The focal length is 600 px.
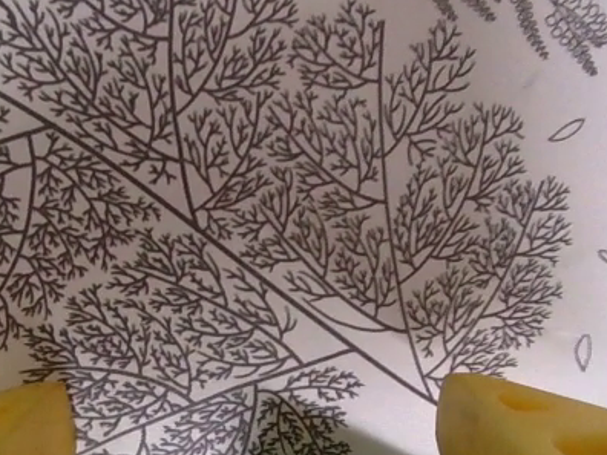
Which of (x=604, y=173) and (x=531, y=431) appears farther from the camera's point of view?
(x=604, y=173)

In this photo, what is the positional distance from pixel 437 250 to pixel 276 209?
0.098ft

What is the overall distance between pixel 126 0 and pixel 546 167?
0.077 m

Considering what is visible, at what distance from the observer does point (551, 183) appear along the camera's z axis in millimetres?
110

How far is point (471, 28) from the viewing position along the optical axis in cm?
10.1

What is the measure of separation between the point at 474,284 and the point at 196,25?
0.065m

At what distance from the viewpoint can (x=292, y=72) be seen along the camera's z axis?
9.4 centimetres

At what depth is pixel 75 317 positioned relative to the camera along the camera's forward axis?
0.298 ft

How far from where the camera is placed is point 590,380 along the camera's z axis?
120mm

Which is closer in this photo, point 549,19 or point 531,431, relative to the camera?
point 531,431

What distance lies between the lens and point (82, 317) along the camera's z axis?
0.091m

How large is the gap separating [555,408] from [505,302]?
32 millimetres

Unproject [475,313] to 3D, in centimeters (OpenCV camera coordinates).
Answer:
(3.0, 1.5, 11.1)

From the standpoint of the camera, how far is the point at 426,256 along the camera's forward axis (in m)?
0.106

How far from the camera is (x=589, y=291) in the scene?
117 mm

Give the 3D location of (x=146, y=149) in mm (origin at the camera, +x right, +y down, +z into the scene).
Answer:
(-24, -12, 89)

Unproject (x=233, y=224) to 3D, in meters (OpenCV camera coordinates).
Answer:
(-0.011, -0.001, 0.095)

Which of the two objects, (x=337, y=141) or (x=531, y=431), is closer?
(x=531, y=431)

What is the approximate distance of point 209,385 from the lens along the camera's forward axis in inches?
3.90
